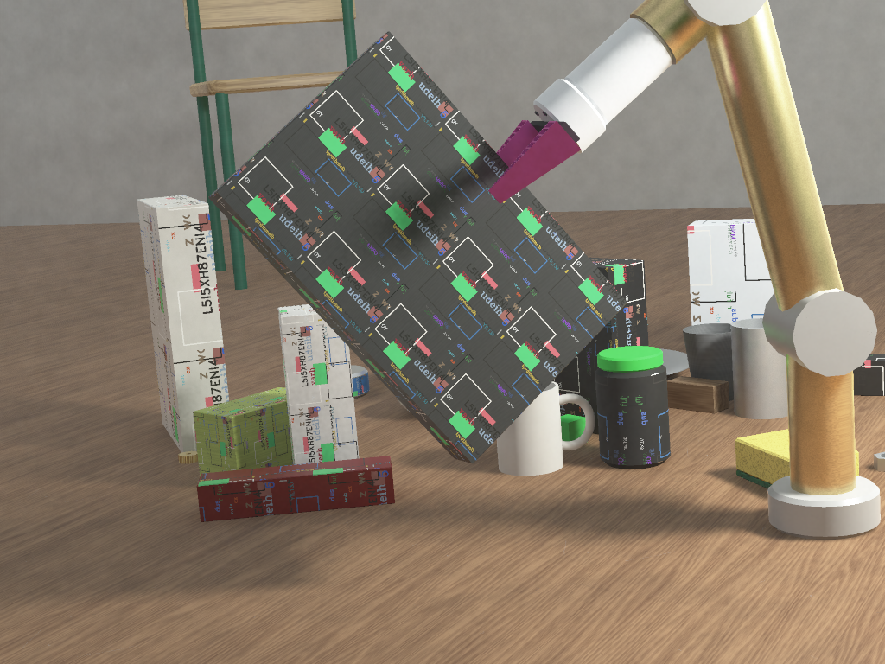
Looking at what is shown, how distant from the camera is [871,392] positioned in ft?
5.660

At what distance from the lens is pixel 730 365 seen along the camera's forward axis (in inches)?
68.64

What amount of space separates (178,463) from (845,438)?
2.598 feet

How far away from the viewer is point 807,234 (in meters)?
1.198

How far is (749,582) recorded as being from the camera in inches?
45.01

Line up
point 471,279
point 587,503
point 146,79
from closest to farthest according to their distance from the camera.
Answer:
1. point 471,279
2. point 587,503
3. point 146,79

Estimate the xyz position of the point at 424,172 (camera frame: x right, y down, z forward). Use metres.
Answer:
(-0.015, -0.132, 1.168)

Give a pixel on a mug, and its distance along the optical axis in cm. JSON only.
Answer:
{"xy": [541, 435], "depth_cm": 149.2}

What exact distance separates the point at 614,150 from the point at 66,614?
322.9 cm

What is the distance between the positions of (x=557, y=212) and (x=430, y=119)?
318.5cm

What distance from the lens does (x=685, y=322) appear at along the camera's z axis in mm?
2319

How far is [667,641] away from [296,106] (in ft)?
12.735

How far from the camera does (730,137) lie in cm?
403.2

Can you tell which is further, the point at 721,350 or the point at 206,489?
the point at 721,350

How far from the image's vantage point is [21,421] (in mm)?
1958

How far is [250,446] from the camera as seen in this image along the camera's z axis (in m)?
1.540

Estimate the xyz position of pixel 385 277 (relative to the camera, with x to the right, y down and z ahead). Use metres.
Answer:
(-0.047, -0.045, 1.157)

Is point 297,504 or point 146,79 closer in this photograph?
point 297,504
